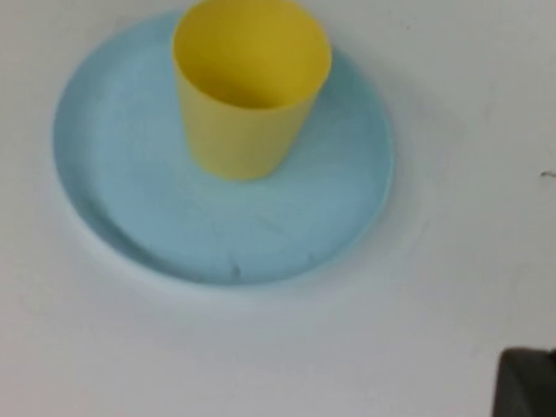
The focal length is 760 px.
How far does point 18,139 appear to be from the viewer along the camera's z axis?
1.356ft

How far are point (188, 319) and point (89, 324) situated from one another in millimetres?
49

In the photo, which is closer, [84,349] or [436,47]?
[84,349]

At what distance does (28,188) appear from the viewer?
40.1 centimetres

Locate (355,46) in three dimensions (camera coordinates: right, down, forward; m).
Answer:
(0.048, -0.100, 0.469)

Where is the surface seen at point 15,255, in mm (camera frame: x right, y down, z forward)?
(-133, 24, 384)

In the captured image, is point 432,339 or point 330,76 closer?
point 432,339

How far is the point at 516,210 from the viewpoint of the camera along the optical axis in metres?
0.429

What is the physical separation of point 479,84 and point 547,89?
41 millimetres

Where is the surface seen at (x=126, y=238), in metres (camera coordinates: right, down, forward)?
(-0.078, 0.015, 0.394)

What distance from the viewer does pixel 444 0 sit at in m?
0.493

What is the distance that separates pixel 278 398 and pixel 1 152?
0.197 metres

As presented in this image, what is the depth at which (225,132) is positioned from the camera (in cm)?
36.4

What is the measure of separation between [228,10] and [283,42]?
3.3 cm

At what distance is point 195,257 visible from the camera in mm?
395

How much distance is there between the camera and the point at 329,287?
1.299 feet

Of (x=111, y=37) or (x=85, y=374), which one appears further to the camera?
(x=111, y=37)

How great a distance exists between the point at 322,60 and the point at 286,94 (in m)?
0.039

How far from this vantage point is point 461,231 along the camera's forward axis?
16.52 inches

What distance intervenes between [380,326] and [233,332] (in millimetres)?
75

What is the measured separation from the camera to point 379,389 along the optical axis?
1.231ft
